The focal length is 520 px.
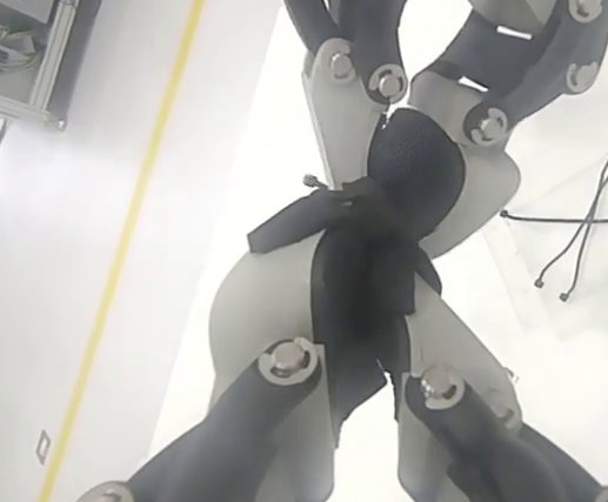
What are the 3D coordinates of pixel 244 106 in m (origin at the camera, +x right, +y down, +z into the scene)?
(-0.193, -0.513, 1.889)

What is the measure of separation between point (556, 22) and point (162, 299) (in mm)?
2071

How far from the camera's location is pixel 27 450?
105.82 inches

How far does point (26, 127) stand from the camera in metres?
3.573

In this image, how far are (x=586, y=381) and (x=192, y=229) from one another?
182.9cm

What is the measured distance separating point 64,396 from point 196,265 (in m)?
1.075

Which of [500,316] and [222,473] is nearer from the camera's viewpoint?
[222,473]

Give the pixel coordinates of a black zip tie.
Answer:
[314,181]

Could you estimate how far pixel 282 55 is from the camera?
56.9cm

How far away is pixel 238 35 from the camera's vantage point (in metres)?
1.993

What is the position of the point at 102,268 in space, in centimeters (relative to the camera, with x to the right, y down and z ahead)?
(-87.3, 7.7, 248.5)

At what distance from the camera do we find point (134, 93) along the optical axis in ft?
8.363

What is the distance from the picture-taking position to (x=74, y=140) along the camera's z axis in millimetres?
2971

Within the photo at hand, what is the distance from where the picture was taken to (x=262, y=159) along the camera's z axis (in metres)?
0.558

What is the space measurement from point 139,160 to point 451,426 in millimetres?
2468

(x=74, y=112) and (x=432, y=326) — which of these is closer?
(x=432, y=326)

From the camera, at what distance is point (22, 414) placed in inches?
110.28

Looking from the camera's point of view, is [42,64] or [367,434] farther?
[42,64]
